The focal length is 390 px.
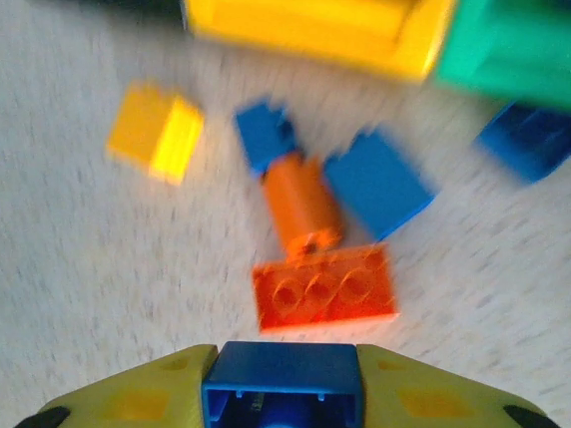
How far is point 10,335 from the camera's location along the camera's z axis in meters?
0.25

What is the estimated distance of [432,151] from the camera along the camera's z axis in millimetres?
191

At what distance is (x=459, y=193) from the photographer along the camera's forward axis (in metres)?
0.19

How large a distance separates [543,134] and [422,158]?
5.0 centimetres

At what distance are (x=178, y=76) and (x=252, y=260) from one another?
11.9cm

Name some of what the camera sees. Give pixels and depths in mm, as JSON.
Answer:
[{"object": "blue brick", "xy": [282, 382], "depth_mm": 76}]

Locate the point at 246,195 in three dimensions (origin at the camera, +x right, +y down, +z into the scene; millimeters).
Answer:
(-22, -10, 214)

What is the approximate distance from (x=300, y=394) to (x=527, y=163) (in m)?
0.14

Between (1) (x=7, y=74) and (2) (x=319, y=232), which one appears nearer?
(2) (x=319, y=232)

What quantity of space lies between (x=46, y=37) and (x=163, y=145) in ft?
0.48

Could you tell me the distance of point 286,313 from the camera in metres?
0.18

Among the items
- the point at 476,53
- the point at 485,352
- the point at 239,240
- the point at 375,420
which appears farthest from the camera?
the point at 239,240

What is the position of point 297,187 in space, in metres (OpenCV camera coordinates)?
(0.006, -0.012, 0.177)

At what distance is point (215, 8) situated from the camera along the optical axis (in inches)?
7.30

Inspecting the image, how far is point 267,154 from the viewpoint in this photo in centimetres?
18.0

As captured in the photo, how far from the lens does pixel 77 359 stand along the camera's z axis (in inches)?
9.16

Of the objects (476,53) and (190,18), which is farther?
(190,18)

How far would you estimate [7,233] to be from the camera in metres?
0.26
